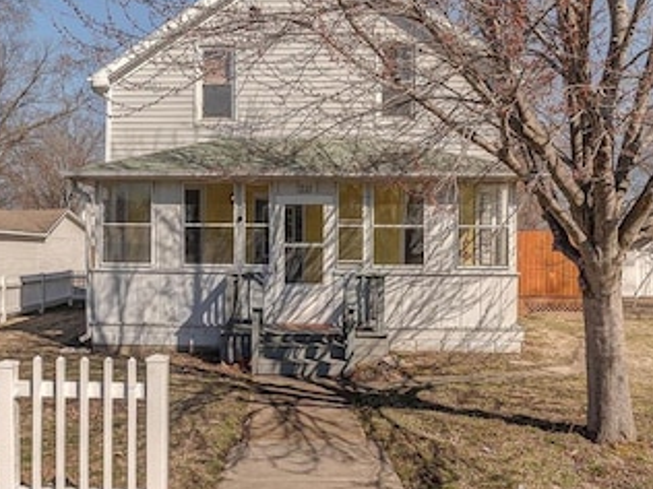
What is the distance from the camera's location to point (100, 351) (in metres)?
10.4

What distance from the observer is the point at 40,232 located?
25850 millimetres

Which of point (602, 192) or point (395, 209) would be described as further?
point (395, 209)

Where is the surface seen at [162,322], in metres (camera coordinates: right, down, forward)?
(-2.56, 1.21, 10.52)

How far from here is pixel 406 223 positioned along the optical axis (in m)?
10.9

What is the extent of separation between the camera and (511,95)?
509 cm

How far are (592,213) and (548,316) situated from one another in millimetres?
10990

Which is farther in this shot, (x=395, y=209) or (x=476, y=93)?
(x=395, y=209)

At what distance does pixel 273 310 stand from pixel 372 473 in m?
5.32

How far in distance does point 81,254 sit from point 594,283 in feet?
89.5

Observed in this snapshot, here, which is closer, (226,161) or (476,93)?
(476,93)

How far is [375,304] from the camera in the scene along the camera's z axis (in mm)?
10147

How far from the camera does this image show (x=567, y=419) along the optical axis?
705 centimetres

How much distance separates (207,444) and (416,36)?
3910mm

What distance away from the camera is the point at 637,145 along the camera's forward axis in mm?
5559

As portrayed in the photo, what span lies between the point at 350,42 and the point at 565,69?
168 centimetres

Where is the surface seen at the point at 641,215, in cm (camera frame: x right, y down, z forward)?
(250, -26, 591)

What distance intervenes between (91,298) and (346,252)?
4.04m

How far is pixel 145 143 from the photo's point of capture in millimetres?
11257

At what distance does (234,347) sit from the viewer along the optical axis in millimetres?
9724

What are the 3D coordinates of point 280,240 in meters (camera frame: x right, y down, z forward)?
(-0.74, -0.08, 10.58)
